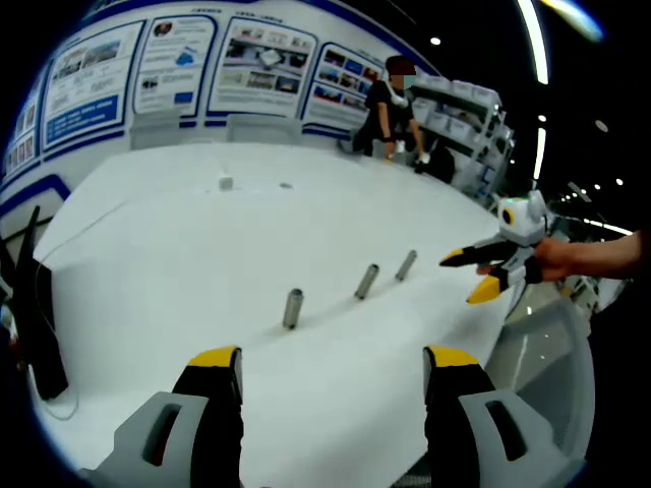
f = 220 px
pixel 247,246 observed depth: 324 millimeters
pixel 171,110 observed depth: 1153 millimeters
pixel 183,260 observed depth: 259 millimeters
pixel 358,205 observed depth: 577 millimeters
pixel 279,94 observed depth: 1726 millimeters
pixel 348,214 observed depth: 517 millimeters
